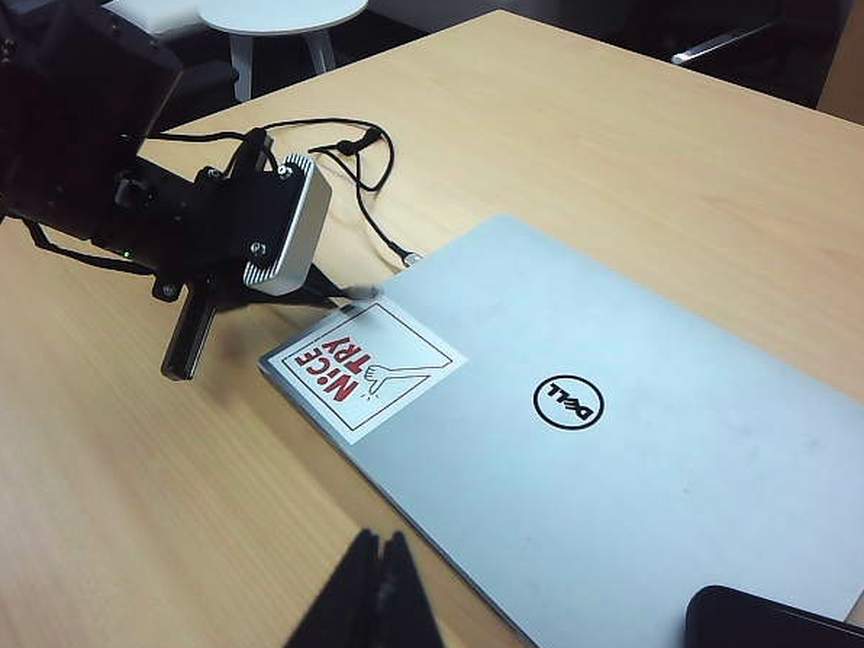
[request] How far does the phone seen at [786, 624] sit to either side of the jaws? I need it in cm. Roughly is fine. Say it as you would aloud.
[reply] right by fifteen centimetres
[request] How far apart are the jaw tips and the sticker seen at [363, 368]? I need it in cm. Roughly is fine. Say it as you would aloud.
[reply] thirty-one centimetres
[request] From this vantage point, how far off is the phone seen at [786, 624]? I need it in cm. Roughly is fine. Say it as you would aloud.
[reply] twenty-seven centimetres
